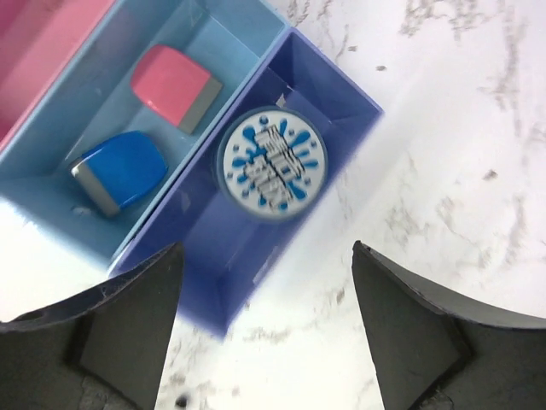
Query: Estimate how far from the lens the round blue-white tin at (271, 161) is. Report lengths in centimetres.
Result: I'd say 18.7 centimetres.
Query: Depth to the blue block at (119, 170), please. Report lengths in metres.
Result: That's 0.218 metres.
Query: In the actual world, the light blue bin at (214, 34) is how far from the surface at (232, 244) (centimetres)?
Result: That's roughly 15.6 centimetres.
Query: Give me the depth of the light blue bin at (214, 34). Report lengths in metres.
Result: Roughly 0.239 metres from the viewpoint.
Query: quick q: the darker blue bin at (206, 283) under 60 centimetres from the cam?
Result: Yep
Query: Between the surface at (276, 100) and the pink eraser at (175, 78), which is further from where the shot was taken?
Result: Probably the surface at (276, 100).
